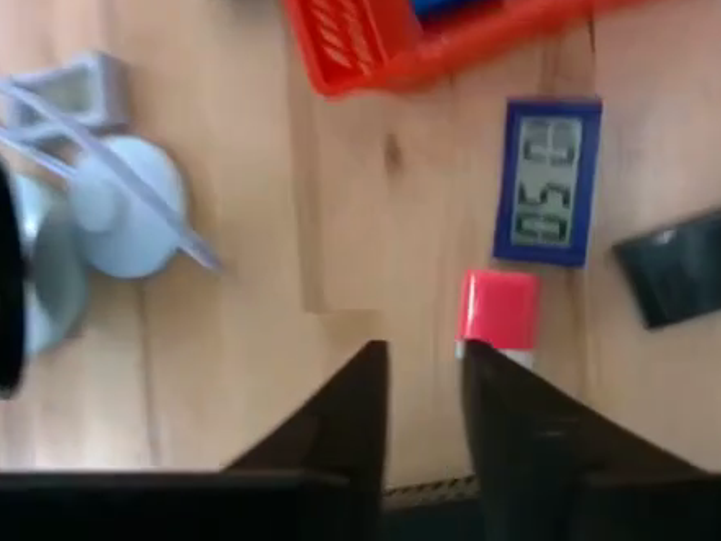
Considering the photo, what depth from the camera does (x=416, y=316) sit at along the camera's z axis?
9.05 inches

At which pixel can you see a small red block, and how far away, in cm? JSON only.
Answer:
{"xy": [497, 314], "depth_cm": 19.1}

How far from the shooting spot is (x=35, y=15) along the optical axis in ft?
0.942

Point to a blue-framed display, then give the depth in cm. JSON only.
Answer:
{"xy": [550, 182], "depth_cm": 19.7}

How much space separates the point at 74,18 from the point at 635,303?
302 mm

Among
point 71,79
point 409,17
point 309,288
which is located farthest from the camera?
point 71,79

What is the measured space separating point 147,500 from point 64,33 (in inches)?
12.45

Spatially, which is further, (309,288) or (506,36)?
(309,288)

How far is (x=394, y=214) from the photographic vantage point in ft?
0.754

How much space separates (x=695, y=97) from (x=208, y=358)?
239mm

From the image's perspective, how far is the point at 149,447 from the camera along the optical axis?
11.06 inches

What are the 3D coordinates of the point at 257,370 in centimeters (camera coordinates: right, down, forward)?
(-4.9, 4.8, 25.7)

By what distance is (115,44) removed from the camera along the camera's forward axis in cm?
27.2

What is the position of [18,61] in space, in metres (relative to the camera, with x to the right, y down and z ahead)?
(-0.186, -0.114, 0.292)

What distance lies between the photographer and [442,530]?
0.227 meters

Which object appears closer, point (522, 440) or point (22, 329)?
point (522, 440)

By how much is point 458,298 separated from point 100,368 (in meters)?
0.197

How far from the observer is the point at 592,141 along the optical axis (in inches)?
7.53

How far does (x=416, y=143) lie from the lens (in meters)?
0.225
